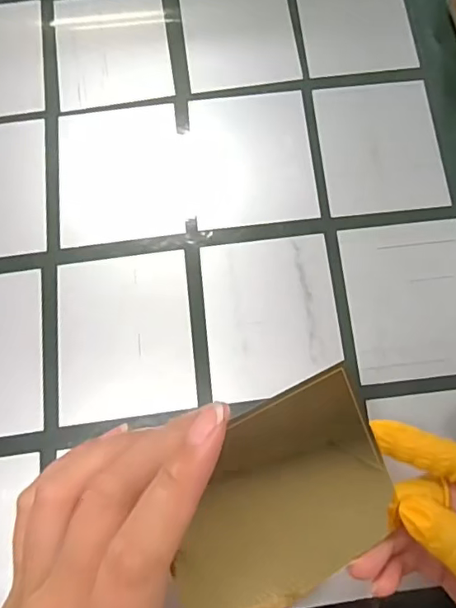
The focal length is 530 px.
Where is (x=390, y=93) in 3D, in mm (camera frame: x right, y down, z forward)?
(114, -148, 360)

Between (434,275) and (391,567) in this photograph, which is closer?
(391,567)

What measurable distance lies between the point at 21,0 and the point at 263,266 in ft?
0.916

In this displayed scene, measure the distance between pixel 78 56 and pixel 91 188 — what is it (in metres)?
0.107

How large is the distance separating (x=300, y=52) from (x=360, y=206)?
0.129m

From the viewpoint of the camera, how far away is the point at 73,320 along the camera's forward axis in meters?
0.333

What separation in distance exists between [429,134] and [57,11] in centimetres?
28.7

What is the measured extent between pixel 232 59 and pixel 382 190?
5.74 inches

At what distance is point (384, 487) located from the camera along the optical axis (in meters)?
0.231

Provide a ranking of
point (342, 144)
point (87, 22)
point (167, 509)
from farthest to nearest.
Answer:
point (87, 22) > point (342, 144) > point (167, 509)

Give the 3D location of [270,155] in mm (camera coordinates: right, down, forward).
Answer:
(29, -101, 356)

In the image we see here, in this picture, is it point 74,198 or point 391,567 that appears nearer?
point 391,567

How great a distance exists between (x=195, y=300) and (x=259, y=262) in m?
0.047

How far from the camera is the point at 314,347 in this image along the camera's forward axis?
31.6cm

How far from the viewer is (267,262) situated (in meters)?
0.335

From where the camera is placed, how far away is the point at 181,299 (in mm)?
331

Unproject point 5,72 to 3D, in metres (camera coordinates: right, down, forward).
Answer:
(-0.155, -0.163, 0.390)

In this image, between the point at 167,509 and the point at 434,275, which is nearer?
the point at 167,509

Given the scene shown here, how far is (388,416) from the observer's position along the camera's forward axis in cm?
29.8

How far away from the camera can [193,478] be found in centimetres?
15.6

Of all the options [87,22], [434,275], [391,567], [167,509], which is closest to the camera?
[167,509]

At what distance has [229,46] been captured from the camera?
383 millimetres

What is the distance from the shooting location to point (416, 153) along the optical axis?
1.129 feet
